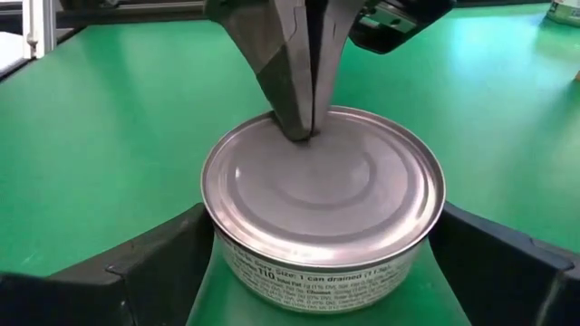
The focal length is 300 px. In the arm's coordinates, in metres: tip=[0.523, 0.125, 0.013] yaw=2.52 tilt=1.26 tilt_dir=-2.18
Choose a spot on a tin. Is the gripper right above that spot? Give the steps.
Tin: pixel (327, 189)
Spot straight below the gripper: (322, 214)
Gap right in the picture ~ 0.001 m
Gap up in the picture ~ -0.002 m
Picture right, in the arm's axes = (cos(yaw), sin(yaw)) = (cos(2.52), sin(2.52)) = (-0.813, 0.582)
Picture up, in the arm's axes = (-sin(yaw), cos(yaw)) = (-0.582, -0.813)
Move = gap right * picture right + gap up * picture up = 0.001 * (-0.813, 0.582) + (-0.002) * (-0.582, -0.813) = (0.000, 0.002) m
New position = tip + move = (0.523, 0.125) + (0.000, 0.002) = (0.523, 0.127) m
Distance to move = sqrt(0.000**2 + 0.002**2) = 0.002 m
Lined up (within 0.02 m)? 0.002 < 0.02, so yes
